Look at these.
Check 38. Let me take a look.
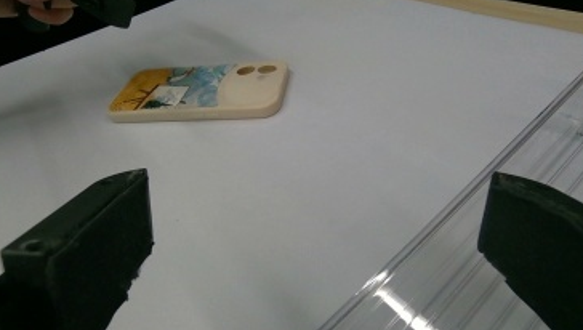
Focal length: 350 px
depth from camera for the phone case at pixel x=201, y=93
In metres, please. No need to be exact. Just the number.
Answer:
0.31
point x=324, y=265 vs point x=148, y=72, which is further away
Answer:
point x=148, y=72
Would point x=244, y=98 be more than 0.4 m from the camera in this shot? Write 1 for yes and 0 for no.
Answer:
0
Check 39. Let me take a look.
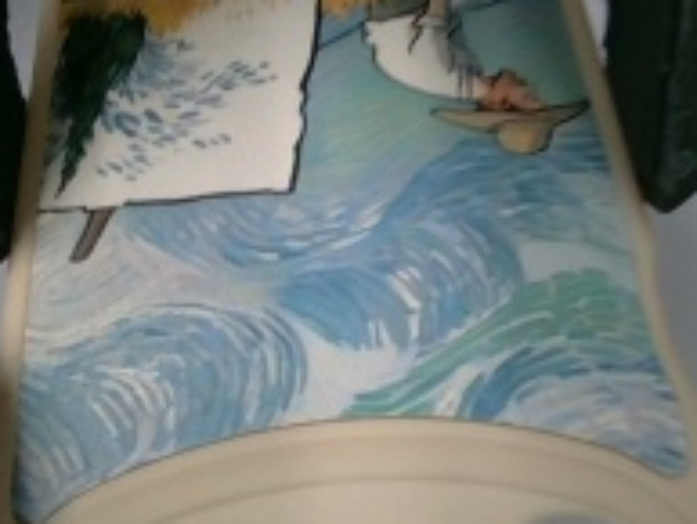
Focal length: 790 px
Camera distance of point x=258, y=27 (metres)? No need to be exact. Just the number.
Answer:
0.12
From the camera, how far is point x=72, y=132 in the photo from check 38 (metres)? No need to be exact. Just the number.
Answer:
0.32
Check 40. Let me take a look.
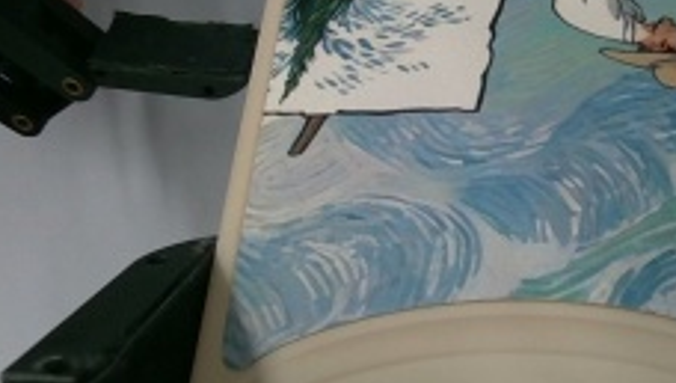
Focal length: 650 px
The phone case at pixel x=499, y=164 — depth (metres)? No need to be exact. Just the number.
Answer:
0.08
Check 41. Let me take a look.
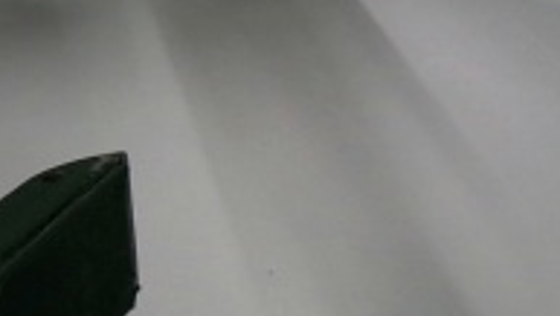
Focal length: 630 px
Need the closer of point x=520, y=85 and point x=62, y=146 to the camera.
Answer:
point x=520, y=85
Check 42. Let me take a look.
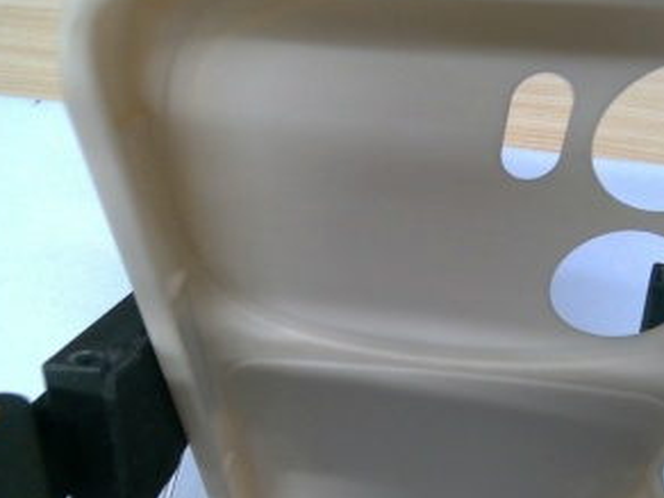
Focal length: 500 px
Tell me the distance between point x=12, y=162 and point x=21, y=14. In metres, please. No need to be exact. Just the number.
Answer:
0.10
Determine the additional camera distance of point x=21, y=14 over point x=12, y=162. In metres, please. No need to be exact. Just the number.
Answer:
0.04
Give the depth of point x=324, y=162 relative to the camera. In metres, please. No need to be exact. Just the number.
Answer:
0.06
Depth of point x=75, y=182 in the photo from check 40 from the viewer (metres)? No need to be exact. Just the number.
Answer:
0.24
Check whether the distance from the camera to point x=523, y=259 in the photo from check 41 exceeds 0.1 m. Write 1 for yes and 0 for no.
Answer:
1
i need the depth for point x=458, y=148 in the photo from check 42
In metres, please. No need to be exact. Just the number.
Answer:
0.06
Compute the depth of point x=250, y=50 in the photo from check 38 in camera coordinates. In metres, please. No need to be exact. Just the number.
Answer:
0.37
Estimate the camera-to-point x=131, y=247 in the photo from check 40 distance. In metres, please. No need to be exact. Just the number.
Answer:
0.22
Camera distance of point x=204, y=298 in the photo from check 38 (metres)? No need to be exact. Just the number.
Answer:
0.19
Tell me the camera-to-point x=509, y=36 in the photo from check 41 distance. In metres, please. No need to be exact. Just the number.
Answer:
0.23
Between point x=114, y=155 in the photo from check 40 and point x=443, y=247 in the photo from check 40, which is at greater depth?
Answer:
point x=114, y=155 in the photo from check 40
